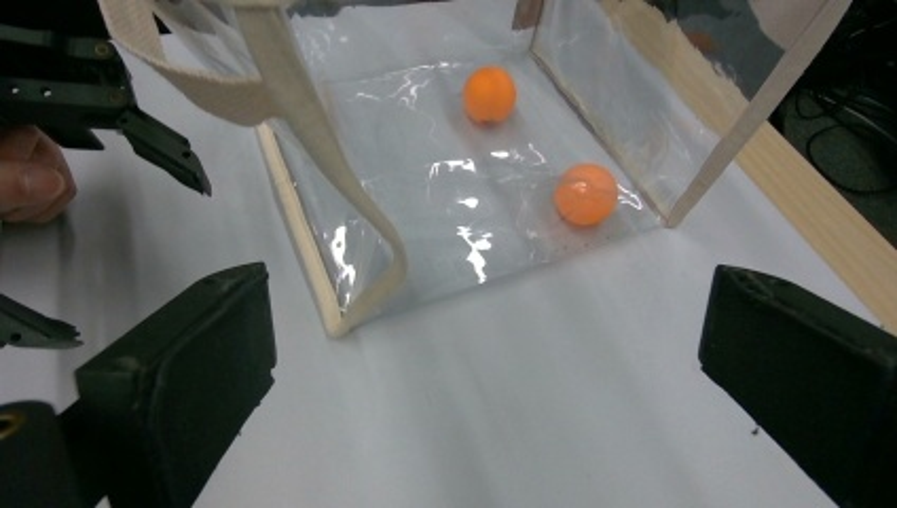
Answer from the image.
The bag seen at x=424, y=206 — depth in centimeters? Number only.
31.0
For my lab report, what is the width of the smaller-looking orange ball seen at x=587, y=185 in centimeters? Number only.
4.0
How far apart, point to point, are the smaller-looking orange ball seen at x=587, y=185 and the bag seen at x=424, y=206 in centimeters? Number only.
10.8
